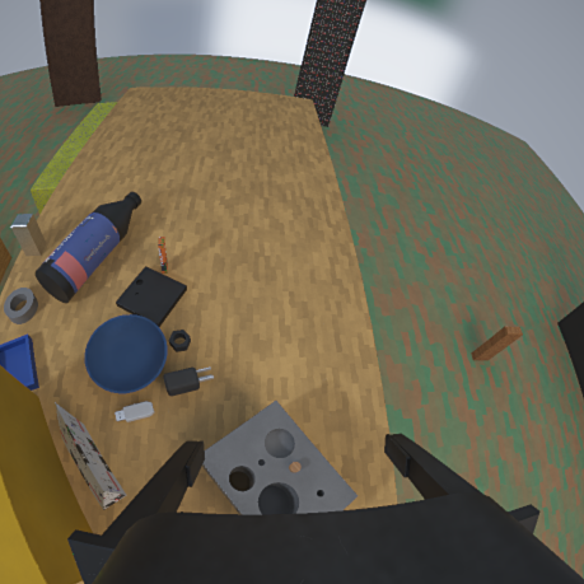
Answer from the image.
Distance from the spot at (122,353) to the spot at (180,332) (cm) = 8
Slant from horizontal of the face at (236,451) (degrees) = 0
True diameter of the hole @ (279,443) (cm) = 3
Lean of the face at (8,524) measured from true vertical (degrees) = 90
